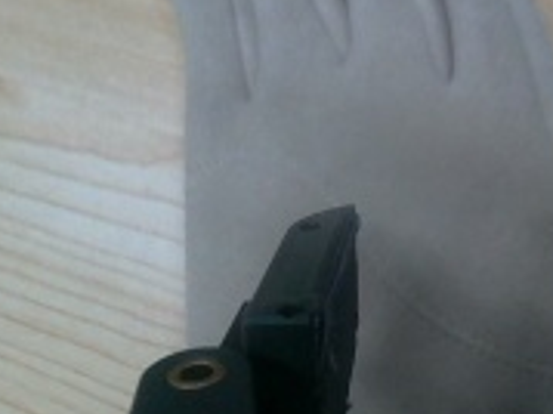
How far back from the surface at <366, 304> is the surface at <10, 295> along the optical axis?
3.3 centimeters behind.
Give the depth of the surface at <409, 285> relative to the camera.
Close to 11.4 centimeters.
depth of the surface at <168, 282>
Approximately 14.1 centimeters.
